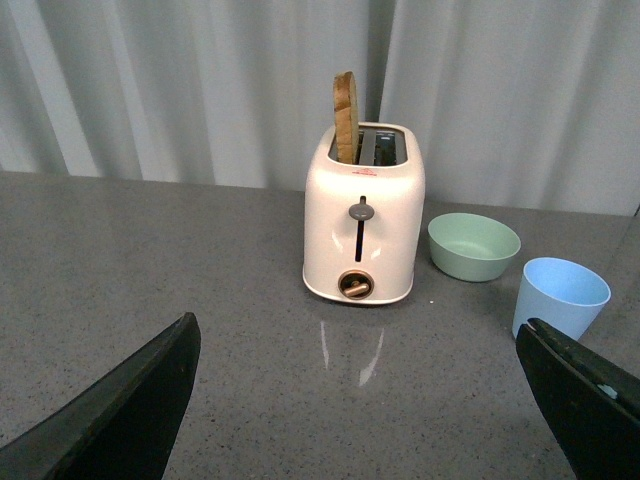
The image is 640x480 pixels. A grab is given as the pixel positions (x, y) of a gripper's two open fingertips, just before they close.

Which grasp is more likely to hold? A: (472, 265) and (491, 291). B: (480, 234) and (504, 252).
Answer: A

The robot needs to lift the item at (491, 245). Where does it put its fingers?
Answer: [[487, 255], [525, 254]]

